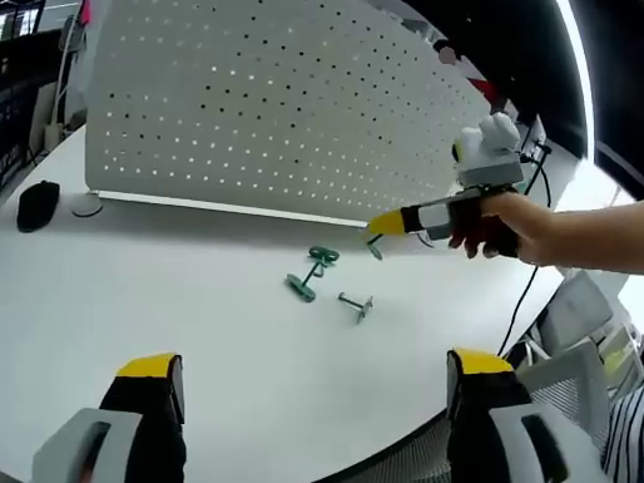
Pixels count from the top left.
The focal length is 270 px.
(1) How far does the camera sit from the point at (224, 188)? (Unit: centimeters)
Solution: 37.3 centimeters
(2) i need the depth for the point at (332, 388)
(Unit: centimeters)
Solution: 22.8 centimeters
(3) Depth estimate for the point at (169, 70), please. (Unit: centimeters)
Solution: 23.5 centimeters
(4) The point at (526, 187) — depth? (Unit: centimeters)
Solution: 161.7 centimeters
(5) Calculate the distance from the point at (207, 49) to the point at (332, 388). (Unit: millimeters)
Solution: 401 millimeters
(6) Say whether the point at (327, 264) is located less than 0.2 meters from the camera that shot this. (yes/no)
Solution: No
